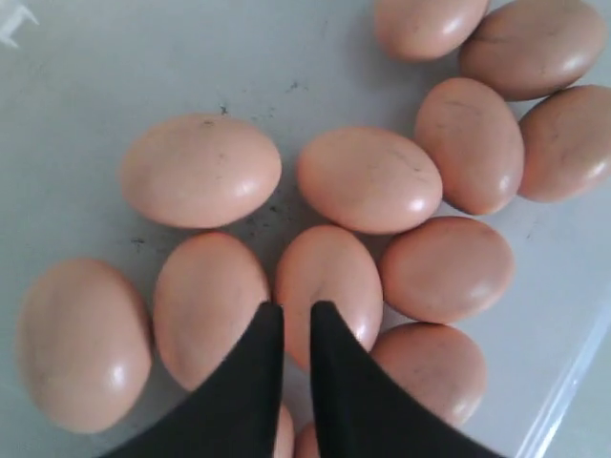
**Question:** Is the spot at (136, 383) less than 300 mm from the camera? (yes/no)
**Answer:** yes

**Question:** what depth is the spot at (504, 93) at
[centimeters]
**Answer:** roughly 19.9 cm

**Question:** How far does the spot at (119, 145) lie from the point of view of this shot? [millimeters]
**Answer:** roughly 199 mm

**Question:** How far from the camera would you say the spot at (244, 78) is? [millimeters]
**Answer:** roughly 211 mm

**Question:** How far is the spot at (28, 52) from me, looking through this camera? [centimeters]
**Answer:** roughly 19.5 cm

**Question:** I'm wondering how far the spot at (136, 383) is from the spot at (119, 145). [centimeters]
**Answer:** roughly 9.7 cm

